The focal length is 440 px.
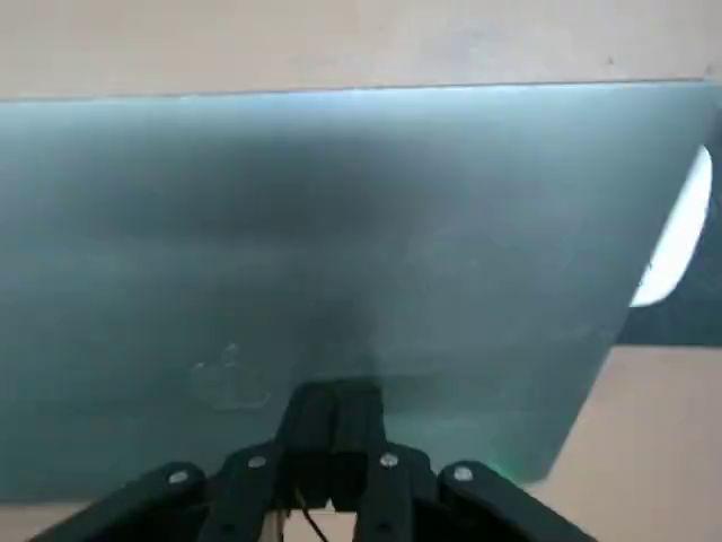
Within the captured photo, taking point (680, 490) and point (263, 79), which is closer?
point (263, 79)

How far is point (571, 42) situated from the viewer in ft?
0.867

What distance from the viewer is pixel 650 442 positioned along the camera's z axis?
0.341 m

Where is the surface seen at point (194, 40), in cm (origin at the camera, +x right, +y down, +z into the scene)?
(-10.3, -14.3, 26.3)

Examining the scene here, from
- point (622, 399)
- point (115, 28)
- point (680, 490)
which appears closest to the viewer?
point (115, 28)

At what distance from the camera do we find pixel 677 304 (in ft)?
1.015

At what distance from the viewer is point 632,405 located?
0.332m

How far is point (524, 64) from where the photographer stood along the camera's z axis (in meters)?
0.268

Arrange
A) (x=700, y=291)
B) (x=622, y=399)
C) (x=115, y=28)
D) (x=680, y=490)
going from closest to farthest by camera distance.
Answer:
(x=115, y=28) < (x=700, y=291) < (x=622, y=399) < (x=680, y=490)

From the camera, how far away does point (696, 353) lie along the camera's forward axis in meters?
0.320

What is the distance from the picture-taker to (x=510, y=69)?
26.8cm

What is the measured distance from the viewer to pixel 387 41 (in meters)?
0.264

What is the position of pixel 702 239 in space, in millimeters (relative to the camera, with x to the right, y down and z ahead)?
(231, -24, 296)

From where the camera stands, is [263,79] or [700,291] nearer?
[263,79]

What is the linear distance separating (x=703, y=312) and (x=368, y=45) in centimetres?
29.7

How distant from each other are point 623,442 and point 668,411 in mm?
41

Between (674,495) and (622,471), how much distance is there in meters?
0.051

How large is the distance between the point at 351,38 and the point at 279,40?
0.044 metres

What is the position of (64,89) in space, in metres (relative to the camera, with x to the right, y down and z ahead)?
(-0.187, -0.116, 0.270)

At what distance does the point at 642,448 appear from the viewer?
0.343 meters

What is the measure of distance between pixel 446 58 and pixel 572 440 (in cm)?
29.7

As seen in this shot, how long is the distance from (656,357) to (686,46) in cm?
20.9

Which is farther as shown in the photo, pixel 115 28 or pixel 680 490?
pixel 680 490
